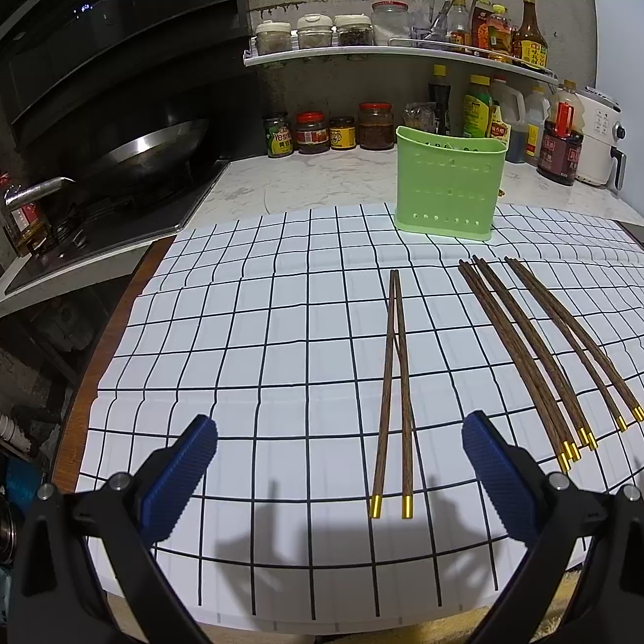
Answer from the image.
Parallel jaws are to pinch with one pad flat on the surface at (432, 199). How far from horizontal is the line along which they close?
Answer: 1°
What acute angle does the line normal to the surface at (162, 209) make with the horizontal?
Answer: 87°
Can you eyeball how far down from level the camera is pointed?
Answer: 46°
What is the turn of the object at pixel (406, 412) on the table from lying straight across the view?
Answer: 83°
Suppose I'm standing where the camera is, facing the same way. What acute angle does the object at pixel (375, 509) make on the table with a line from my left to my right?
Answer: 79°
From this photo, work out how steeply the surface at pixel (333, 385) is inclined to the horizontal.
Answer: 0°
